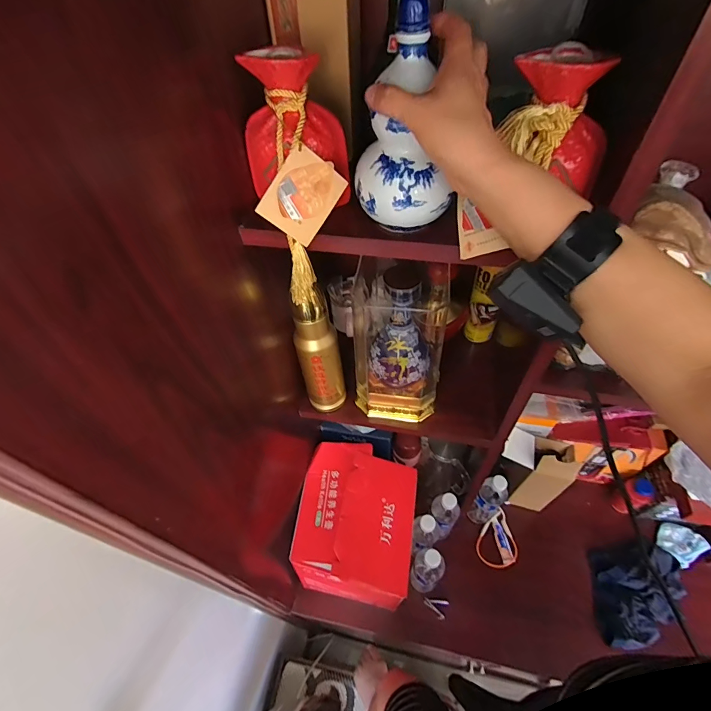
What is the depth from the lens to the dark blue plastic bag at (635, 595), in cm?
86.1
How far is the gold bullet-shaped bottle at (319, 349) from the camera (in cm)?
65.0
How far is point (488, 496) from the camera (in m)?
0.889
